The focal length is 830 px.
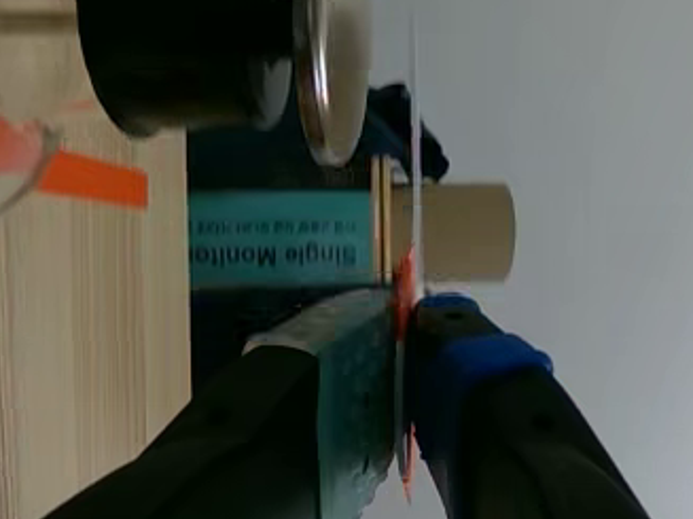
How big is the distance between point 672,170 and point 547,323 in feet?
1.181

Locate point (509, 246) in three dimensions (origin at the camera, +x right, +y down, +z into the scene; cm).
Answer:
(12.6, -1.0, 63.2)

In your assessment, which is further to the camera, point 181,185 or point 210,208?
point 210,208

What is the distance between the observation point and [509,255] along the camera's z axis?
2.083 ft

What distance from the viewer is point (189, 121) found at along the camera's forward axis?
0.151 m

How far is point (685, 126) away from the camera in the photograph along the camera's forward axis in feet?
3.456

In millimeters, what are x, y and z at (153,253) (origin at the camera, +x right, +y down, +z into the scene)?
(-103, -3, 474)

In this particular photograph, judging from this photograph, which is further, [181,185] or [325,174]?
[325,174]

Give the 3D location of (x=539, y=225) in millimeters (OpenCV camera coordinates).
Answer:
(285, -51, 1208)

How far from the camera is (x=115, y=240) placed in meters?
0.429

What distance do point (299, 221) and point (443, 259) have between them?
117 millimetres

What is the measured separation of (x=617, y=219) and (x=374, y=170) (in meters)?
0.686

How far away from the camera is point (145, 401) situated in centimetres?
45.9

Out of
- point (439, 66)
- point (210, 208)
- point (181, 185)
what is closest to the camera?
point (181, 185)

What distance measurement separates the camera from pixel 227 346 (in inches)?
22.70

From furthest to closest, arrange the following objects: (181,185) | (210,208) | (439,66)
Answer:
(439,66) → (210,208) → (181,185)

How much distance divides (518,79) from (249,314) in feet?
1.995

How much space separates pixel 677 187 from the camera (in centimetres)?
112.2

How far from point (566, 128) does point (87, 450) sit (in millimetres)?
844

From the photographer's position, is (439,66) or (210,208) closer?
(210,208)

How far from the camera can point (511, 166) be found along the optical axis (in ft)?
3.736

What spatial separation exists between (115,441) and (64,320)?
7.9 centimetres

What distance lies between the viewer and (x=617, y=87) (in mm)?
1032
